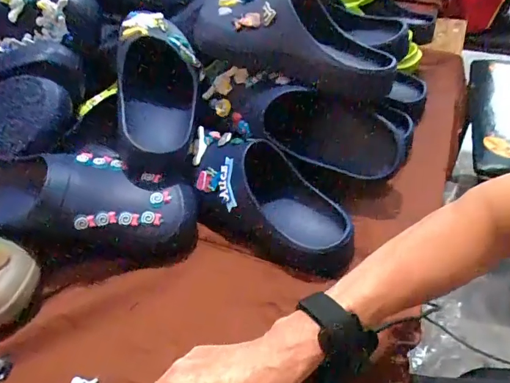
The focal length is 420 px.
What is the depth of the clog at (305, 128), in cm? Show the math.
Opposite edges: (203, 91), (404, 160)
True span ≈ 28.3 cm
Apparent span = √((404 − 203)² + (160 − 91)²) = 213 px
Distance = focal length × true span / apparent span = 420 × 28.3 / 213 = 55.8 cm
